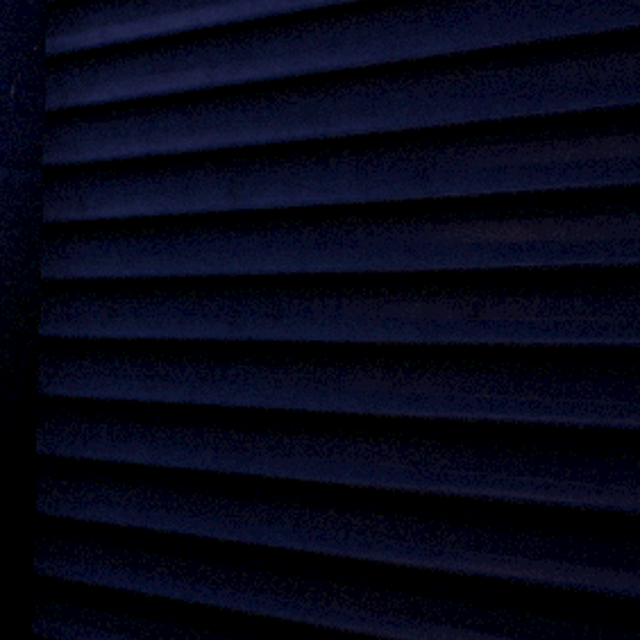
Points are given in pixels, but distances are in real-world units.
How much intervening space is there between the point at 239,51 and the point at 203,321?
58 centimetres

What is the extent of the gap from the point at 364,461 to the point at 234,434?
29cm

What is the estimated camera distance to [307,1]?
56.6 inches

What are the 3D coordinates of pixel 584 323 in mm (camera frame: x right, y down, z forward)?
(458, 1, 1227)

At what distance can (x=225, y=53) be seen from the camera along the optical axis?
1531 millimetres

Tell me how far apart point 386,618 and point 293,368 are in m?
0.49

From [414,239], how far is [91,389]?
840mm

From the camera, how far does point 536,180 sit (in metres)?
1.25

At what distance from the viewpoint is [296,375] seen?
1483mm

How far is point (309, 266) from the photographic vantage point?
1460mm

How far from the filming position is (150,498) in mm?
1654

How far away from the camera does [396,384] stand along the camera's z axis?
1.39 meters

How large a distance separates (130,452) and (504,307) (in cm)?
89

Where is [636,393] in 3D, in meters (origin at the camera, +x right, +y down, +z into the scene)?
(0.53, 0.12, 1.20)

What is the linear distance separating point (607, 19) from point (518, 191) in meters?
0.33

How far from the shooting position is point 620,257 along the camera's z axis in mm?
1194

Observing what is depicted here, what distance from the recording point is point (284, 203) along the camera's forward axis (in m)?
1.48

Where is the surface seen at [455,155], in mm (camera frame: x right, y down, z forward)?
(255, -312, 1315)
